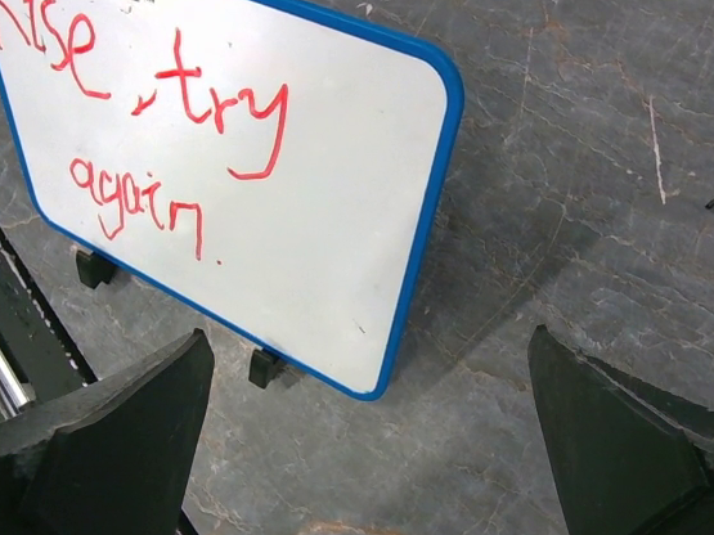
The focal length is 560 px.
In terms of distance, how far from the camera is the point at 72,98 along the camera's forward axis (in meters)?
0.331

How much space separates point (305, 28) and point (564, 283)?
0.692 ft

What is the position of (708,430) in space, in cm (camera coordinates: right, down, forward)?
(5.2, 2.4, 7.9)

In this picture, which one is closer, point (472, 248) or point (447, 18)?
point (472, 248)

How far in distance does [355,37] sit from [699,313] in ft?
0.816

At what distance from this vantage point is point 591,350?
325mm

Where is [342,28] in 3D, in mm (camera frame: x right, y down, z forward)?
(-5, -94, 221)

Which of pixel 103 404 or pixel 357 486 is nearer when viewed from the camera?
pixel 103 404

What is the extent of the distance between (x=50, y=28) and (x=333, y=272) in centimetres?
20.4

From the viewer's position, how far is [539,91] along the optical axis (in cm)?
35.9

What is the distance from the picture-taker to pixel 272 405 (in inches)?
14.74

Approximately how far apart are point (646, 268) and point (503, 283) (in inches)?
3.31

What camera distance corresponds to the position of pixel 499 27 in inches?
14.70

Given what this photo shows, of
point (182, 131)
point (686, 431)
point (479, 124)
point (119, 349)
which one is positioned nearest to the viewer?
point (686, 431)

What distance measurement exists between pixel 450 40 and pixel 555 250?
0.161m

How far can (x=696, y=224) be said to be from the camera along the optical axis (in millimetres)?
321

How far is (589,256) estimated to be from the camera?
334 millimetres

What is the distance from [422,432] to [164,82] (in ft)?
0.812

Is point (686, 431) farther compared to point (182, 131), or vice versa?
point (182, 131)

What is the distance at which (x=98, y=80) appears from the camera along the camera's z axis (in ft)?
1.022

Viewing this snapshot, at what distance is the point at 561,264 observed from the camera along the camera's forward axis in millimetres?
338

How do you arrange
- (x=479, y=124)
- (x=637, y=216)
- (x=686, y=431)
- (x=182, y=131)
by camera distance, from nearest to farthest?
(x=686, y=431), (x=182, y=131), (x=637, y=216), (x=479, y=124)

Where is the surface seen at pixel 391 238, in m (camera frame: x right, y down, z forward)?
(0.017, -0.013, 0.261)
